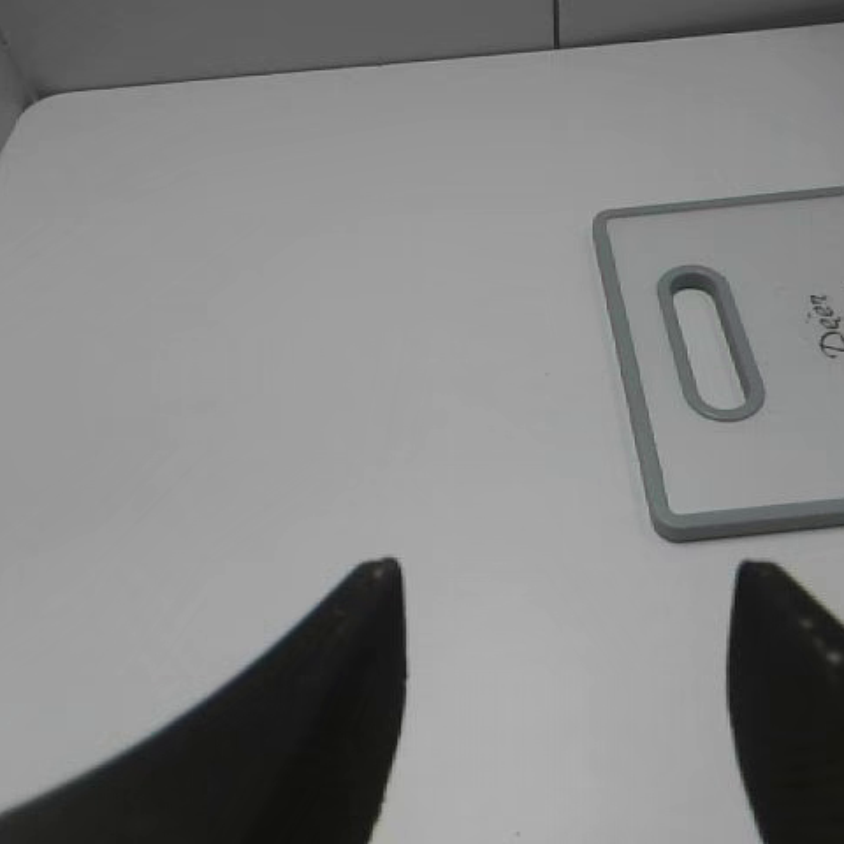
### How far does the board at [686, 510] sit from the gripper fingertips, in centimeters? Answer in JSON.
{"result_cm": 26.9}

